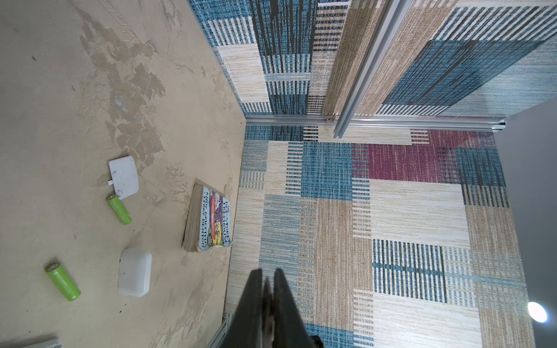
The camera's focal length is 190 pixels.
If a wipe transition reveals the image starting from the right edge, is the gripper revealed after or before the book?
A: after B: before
B
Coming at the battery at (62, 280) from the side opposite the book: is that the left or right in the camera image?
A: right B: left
B
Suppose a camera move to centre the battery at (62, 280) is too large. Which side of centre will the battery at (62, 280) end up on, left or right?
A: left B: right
B
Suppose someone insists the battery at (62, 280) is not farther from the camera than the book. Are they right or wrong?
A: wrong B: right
B
